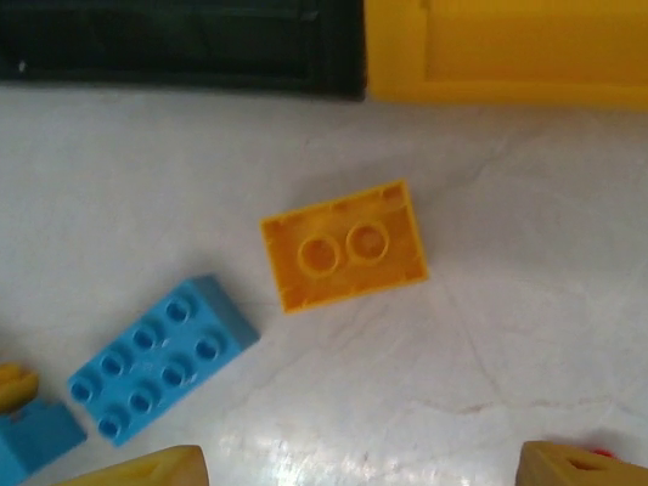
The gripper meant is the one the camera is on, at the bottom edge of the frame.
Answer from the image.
- Which side of the fingers is the upturned yellow plastic brick on, and how far over?
- Should be 0.004 m to the left.
- Teleop question: on the wrist feed, do I drive up or down to aim at the upturned yellow plastic brick?
- Up, in its own frame.
- If the hand keeps moving straight where it points, how far until the fingertips are level with the upturned yellow plastic brick?
- 0.074 m more.
